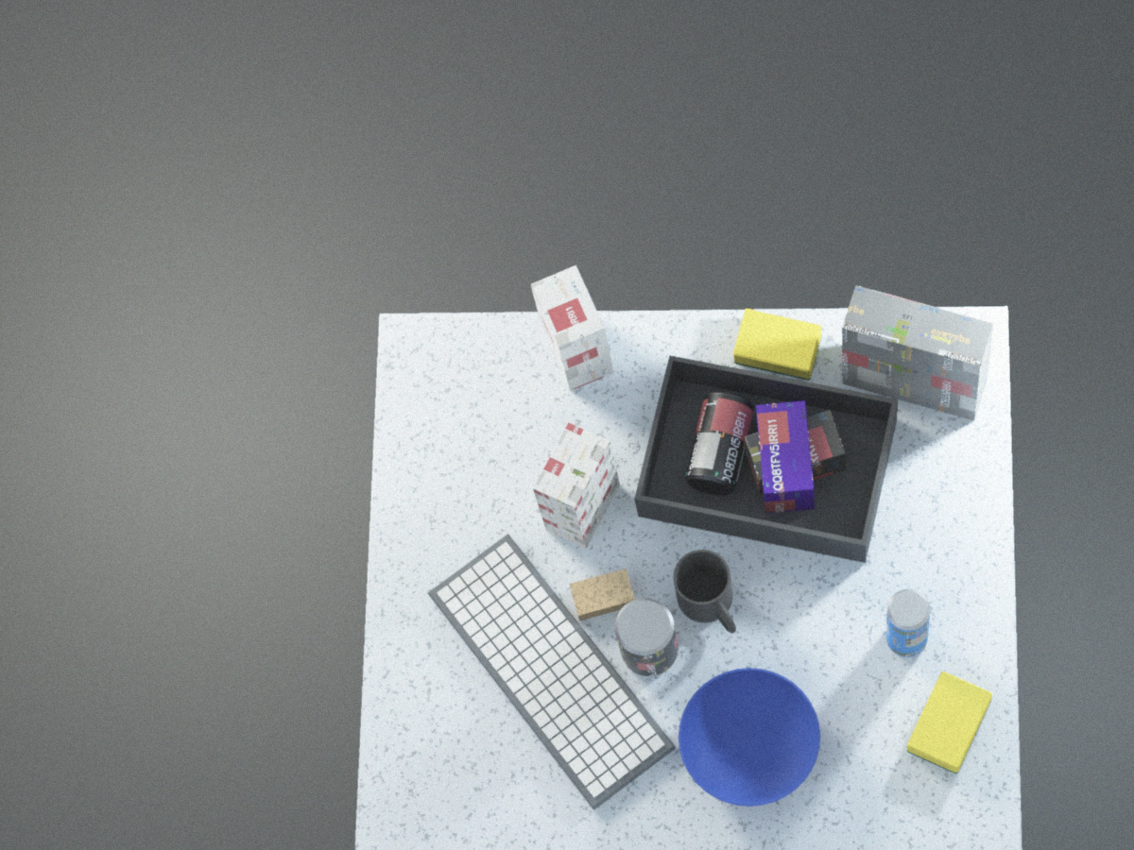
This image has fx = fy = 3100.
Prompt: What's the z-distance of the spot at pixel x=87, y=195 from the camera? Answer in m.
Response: Its depth is about 5.16 m.

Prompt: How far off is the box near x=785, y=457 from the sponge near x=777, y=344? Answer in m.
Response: ~0.18 m

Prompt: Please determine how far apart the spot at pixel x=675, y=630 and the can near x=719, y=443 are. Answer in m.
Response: Roughly 0.26 m in a straight line.

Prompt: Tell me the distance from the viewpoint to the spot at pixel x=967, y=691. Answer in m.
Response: It's roughly 3.87 m from the lens.

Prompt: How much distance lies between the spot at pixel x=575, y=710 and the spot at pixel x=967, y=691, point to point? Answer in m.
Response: I'd say 0.49 m.

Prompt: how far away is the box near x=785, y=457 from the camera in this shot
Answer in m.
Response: It's 3.93 m away.

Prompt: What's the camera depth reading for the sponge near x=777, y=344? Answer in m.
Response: The camera is 4.04 m from the sponge near x=777, y=344.

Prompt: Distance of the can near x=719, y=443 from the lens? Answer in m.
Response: The can near x=719, y=443 sits about 3.97 m away.

